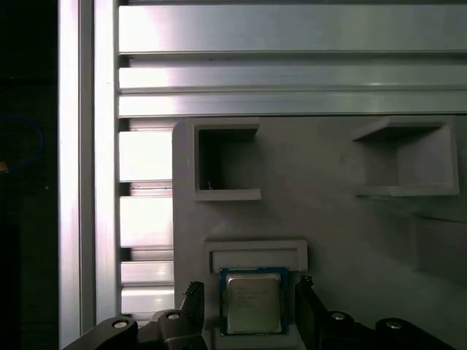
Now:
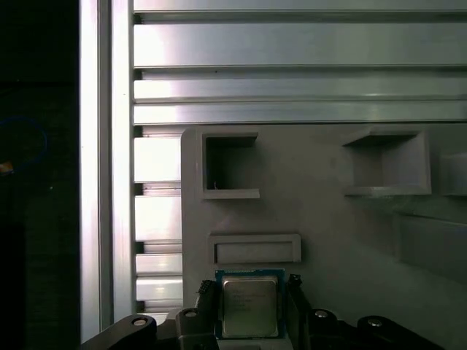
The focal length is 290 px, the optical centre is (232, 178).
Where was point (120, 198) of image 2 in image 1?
[103, 199]
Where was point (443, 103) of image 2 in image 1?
[464, 92]
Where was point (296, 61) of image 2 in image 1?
[300, 46]
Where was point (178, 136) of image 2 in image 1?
[169, 130]
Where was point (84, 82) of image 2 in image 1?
[63, 69]
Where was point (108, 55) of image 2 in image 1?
[90, 39]
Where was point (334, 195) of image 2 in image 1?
[343, 196]
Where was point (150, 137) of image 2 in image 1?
[138, 131]
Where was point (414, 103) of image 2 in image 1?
[432, 93]
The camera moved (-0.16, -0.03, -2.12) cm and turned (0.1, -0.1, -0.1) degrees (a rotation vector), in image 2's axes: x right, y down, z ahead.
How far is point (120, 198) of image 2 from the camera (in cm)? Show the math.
Match in image 1: (103, 199)
Lens distortion: small
Without the rotation = (103, 199) rotated by (-0.1, 0.1, 0.1) degrees = (104, 199)
Parallax in x = 104 - 120 = -16 px
Pixels from centre = 104 - 232 = -128 px
Depth = (focal length * move right - pixels from centre * move ahead) / parallax = (290 * (-0.16) - (-128) * (-2.12)) / (-16) = (-46.4 - 271.36) / (-16) = -317.76 / (-16) = 19.9 cm
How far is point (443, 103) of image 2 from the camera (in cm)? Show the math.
Match in image 1: (464, 92)
Lens distortion: small
Without the rotation = (464, 92) rotated by (-0.1, 0.1, 0.1) degrees = (465, 93)
Parallax in x = 465 - 443 = 22 px
Pixels from centre = 465 - 232 = 233 px
Depth = (focal length * move right - pixels from centre * move ahead) / parallax = (290 * (-0.16) - 233 * (-2.12)) / 22 = (-46.4 - (-493.96)) / 22 = 447.56 / 22 = 20.3 cm
